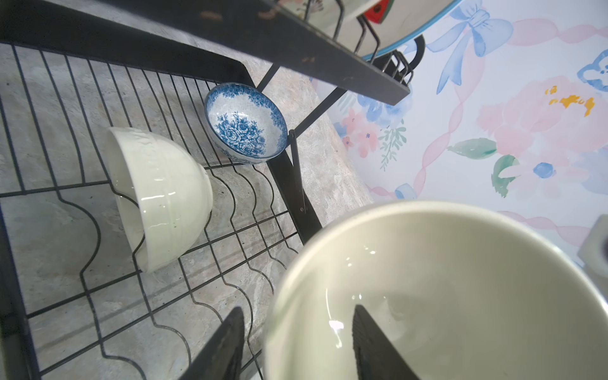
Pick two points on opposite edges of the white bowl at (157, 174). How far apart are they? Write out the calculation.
Physical span ≈ 9.2 cm
Opposite edges: (147, 132), (179, 255)
Apparent span = √((179 − 147)² + (255 − 132)²) = 127 px
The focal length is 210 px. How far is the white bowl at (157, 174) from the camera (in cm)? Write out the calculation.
Distance = focal length × physical span ÷ apparent span = 210 × 9.2 ÷ 127 = 15.2 cm
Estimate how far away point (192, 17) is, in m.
0.05
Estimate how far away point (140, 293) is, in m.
0.21
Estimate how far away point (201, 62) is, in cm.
32.1
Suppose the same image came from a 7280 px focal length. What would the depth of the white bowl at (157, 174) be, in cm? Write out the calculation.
Distance = focal length × physical span ÷ apparent span = 7280 × 9.2 ÷ 127 = 527.4 cm
